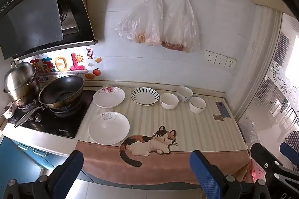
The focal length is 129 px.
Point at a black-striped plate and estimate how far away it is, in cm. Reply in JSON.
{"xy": [145, 96], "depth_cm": 85.2}
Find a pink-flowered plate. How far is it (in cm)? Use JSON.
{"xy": [109, 96], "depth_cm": 84.3}
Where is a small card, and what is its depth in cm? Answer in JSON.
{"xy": [218, 117], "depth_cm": 72.5}
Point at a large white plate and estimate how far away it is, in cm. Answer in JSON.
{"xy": [109, 128], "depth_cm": 66.1}
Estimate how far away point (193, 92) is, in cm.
88.9
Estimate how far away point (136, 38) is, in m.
0.598
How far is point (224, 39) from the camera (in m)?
0.568
